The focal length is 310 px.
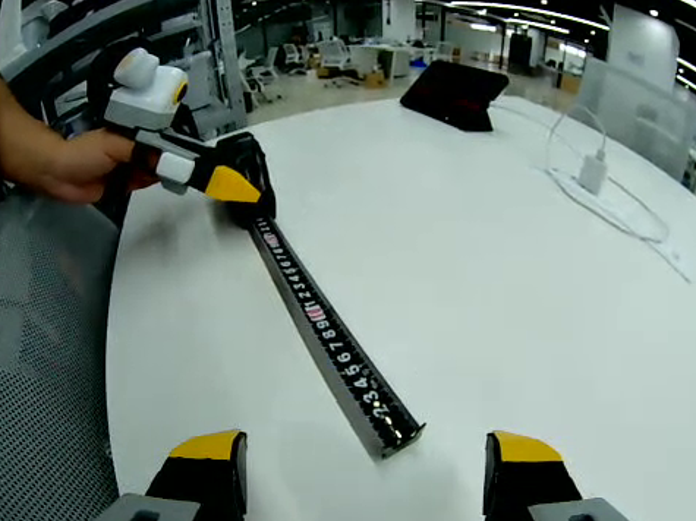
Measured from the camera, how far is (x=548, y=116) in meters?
0.643

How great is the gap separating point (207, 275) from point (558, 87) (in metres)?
6.177

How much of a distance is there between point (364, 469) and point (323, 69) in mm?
5122

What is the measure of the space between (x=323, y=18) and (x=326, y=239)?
20.077 feet

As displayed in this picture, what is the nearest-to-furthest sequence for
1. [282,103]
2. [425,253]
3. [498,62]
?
[425,253], [282,103], [498,62]

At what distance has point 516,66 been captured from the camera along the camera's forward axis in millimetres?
4335

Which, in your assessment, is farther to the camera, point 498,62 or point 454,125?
point 498,62

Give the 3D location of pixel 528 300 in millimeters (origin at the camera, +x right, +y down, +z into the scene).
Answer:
(140, 30, 211)

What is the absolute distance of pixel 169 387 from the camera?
6.83 inches

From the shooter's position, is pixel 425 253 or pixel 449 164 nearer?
pixel 425 253

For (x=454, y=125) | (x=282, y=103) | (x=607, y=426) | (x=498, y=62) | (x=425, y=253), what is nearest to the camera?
(x=607, y=426)

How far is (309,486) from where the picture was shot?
129 millimetres

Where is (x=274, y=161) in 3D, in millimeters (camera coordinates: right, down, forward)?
(-103, -139, 412)

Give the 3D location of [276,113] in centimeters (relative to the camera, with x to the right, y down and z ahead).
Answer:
(-76.6, -155.4, 294.9)

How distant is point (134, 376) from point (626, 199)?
641mm

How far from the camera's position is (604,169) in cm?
31.8

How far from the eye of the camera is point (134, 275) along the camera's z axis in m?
0.260

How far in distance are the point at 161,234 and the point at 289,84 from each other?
4792 mm

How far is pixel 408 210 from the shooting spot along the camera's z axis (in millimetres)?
304

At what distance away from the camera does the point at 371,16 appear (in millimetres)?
4578

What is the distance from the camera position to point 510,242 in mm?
262

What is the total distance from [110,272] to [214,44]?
127.7 centimetres

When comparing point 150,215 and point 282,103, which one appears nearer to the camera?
point 150,215
